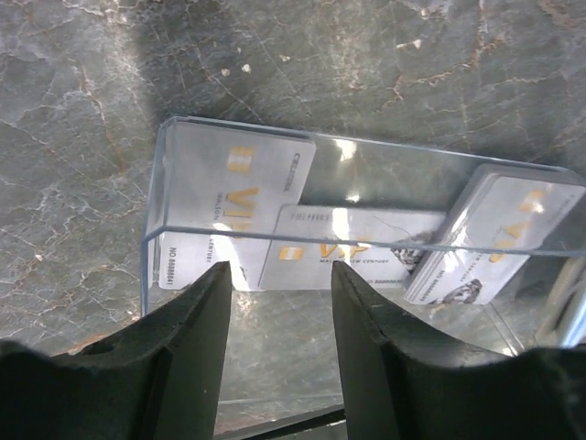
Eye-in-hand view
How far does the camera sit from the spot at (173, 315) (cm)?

Around 9.3 cm

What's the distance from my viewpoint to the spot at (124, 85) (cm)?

Around 13.1 cm

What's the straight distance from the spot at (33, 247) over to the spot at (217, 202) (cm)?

Around 8.4 cm

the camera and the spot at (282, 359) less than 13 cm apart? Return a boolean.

False

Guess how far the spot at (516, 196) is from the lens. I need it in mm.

Around 186 mm

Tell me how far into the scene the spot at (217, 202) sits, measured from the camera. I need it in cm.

Around 15.6 cm

